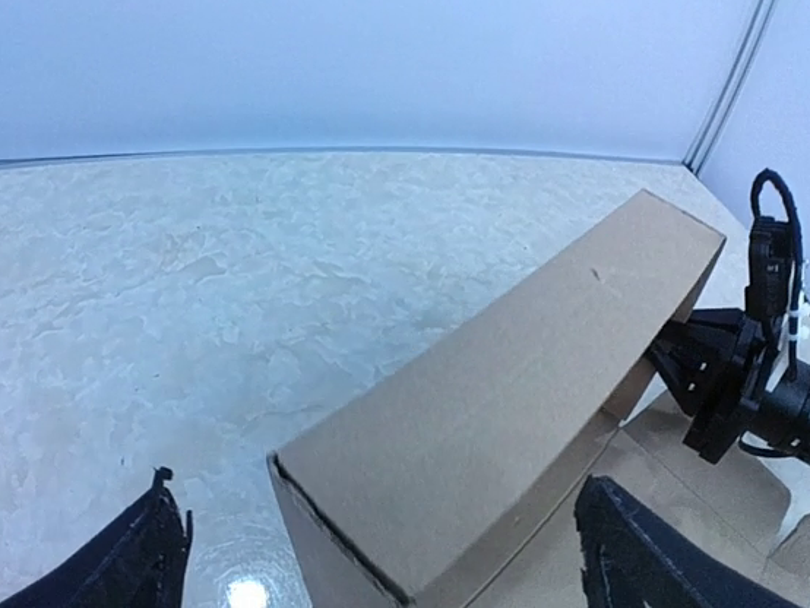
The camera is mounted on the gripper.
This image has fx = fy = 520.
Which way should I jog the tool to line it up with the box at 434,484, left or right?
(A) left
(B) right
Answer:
B
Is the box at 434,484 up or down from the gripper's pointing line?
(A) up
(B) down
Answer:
B
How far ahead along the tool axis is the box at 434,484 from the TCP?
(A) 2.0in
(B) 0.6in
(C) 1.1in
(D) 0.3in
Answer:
C
